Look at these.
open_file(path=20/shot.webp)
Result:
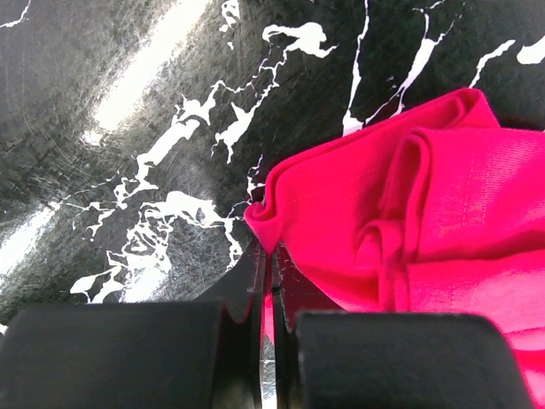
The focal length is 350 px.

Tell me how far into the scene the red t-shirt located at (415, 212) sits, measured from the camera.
approx. 0.119 m
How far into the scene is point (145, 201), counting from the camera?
approx. 0.141 m
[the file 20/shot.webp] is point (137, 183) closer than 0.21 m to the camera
yes
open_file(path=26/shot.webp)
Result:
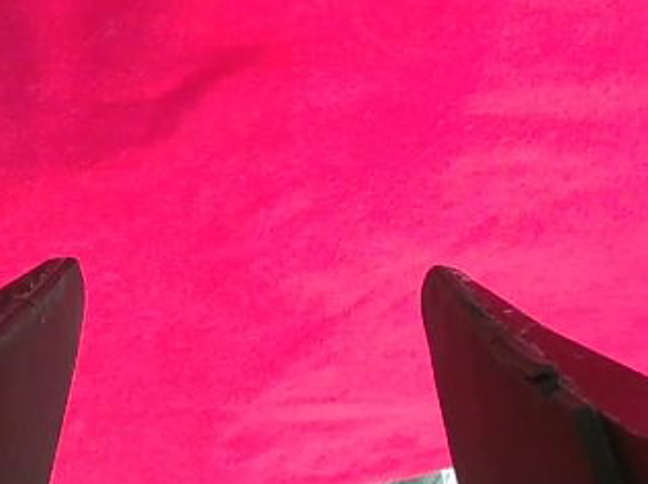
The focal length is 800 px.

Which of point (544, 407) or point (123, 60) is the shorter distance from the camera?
point (544, 407)
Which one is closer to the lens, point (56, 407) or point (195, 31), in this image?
point (56, 407)
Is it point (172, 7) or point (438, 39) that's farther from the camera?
point (438, 39)
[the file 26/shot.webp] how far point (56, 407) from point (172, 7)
approx. 0.084 m
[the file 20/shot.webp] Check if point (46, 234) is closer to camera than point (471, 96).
no
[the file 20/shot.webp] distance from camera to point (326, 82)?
approx. 0.120 m
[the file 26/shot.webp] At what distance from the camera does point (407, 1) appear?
approx. 0.186 m
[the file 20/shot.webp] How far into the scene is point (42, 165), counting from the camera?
approx. 0.133 m
